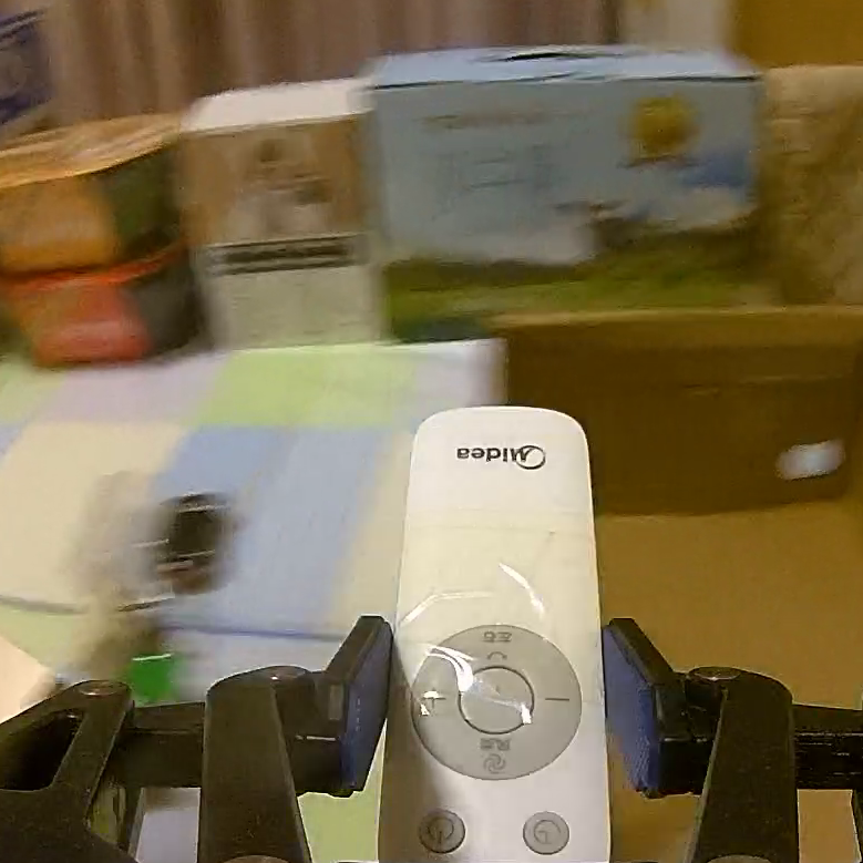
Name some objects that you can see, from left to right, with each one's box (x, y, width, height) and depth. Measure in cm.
1. small black object: [156, 494, 76, 101]; 42.7 cm
2. white box: [178, 80, 205, 267]; 55.5 cm
3. blue box: [369, 47, 393, 292]; 55.6 cm

